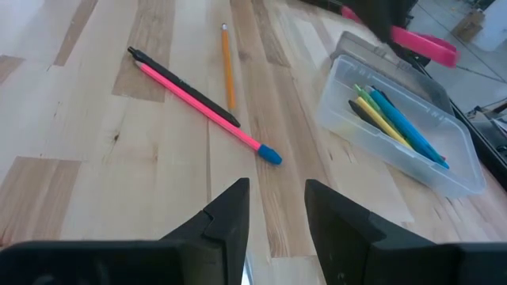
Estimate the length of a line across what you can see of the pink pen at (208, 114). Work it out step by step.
Physical size ≈ 17.5 cm
Endpoints: (138, 67), (280, 162)
Size in the image = sqrt((280 - 138)^2 + (162 - 67)^2) = 171 px
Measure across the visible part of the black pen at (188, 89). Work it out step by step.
Physical size ≈ 14.4 cm
Endpoints: (128, 48), (239, 123)
Size in the image = sqrt((239 - 128)^2 + (123 - 48)^2) = 134 px
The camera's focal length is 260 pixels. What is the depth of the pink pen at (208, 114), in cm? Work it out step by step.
Distance = focal length * physical size / size in the image = 260 * 17.5 / 171 = 26.6 cm
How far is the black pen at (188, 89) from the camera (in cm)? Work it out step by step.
Distance = focal length * physical size / size in the image = 260 * 14.4 / 134 = 27.9 cm
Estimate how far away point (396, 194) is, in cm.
28.8
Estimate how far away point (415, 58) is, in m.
0.560
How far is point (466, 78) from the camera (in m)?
3.506
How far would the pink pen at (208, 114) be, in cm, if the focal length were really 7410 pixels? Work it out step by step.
Distance = focal length * physical size / size in the image = 7410 * 17.5 / 171 = 758.3 cm
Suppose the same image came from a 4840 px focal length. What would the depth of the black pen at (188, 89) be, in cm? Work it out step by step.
Distance = focal length * physical size / size in the image = 4840 * 14.4 / 134 = 520.1 cm
